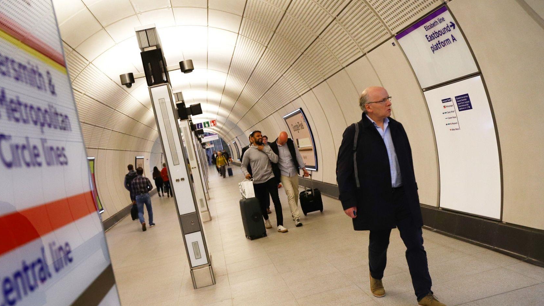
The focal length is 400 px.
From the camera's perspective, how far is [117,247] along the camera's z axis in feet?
31.7

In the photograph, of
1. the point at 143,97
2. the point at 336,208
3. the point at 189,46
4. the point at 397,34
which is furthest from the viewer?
the point at 143,97

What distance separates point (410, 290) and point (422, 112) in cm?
324

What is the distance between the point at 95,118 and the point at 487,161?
40.0ft

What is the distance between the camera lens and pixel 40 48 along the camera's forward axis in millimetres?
1243

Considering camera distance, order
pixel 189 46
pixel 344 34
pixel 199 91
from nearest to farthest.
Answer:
pixel 344 34
pixel 189 46
pixel 199 91

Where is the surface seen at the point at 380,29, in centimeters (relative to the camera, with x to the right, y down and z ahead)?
(174, -199, 643)

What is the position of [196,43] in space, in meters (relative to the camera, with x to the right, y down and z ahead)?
(-2.29, -3.33, 12.03)

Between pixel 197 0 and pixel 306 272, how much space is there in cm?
652

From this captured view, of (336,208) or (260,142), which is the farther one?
(336,208)

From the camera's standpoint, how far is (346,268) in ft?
16.9

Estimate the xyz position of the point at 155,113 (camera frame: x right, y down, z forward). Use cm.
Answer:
(-157, -53, 535)

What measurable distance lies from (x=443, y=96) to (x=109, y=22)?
7.09 m

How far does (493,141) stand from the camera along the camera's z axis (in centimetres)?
506

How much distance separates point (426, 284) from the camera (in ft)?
12.0

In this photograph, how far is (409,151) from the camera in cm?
377

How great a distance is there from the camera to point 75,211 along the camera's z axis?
1207mm

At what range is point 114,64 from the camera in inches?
440

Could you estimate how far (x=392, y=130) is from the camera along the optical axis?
377 centimetres

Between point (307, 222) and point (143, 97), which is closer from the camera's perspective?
point (307, 222)

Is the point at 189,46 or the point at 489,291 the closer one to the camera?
the point at 489,291

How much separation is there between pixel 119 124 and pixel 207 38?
766 centimetres

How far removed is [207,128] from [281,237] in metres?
57.3
